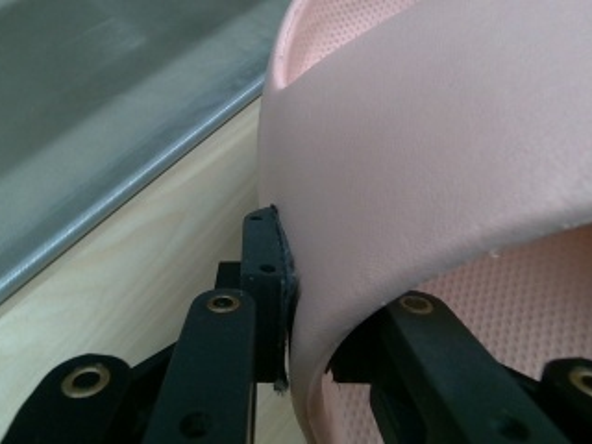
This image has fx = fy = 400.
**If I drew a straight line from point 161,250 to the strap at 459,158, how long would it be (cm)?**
Roughly 18.0 cm

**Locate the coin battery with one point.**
Not in the image

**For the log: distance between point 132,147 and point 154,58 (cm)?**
Roughly 7.8 cm

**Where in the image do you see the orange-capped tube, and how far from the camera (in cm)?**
Orange-capped tube not found

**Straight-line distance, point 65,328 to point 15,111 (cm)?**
Roughly 14.9 cm

